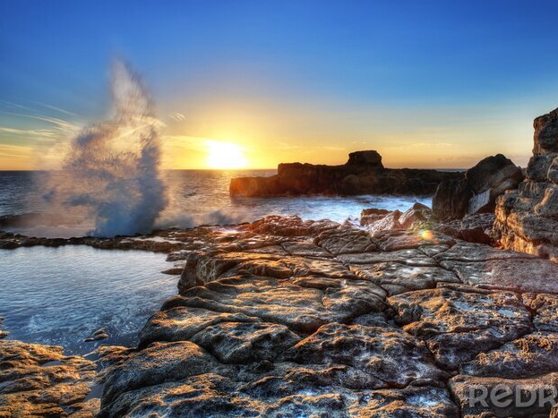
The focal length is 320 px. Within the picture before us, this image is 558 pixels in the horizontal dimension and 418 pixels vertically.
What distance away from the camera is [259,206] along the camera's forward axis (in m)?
34.8

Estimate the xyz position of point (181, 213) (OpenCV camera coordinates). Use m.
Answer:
(-6.76, 0.32, 22.54)

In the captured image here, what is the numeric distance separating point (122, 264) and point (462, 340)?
378 inches

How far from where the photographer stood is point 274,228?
28.9 feet

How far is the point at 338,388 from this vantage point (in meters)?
2.30

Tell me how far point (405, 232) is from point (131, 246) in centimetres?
1014

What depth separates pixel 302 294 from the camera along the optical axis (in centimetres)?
392

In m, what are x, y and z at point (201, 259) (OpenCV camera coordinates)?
(-1.41, 0.92, 5.95)

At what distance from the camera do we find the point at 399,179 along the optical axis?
4706cm

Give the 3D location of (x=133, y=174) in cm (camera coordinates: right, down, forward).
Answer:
(-868, -202, 1942)

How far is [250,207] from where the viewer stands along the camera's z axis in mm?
34114

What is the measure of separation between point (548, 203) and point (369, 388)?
465cm

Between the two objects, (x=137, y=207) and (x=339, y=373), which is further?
(x=137, y=207)

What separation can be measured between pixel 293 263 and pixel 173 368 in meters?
2.74

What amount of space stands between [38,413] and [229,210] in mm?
25457

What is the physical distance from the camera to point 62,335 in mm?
5284

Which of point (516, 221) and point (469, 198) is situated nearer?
point (516, 221)

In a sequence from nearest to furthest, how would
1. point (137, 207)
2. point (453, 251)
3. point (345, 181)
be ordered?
point (453, 251)
point (137, 207)
point (345, 181)

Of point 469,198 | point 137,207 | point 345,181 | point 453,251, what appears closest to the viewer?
point 453,251

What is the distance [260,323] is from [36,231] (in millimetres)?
19682

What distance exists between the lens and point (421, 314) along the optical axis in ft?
10.8

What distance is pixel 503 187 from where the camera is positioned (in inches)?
466

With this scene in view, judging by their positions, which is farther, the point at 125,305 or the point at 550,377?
the point at 125,305
